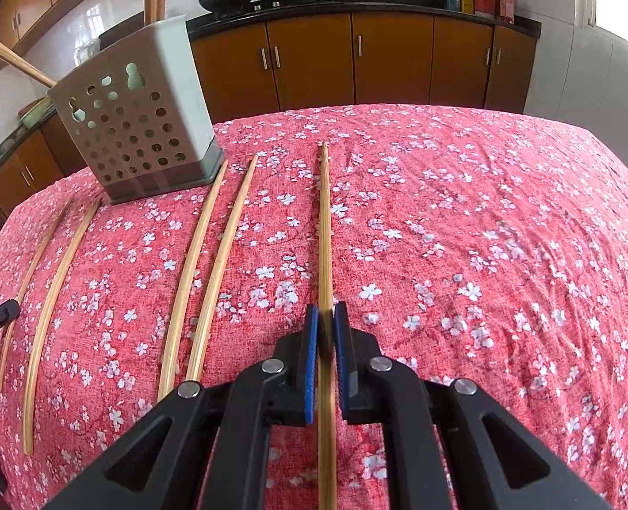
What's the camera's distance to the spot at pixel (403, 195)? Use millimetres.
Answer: 182 millimetres
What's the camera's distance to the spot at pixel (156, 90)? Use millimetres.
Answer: 143 millimetres
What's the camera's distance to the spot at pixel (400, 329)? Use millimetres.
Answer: 122 millimetres
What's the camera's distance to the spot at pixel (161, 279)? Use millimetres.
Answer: 156 millimetres
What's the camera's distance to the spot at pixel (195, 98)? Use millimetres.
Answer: 177 millimetres
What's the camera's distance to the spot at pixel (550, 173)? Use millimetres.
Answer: 190 millimetres
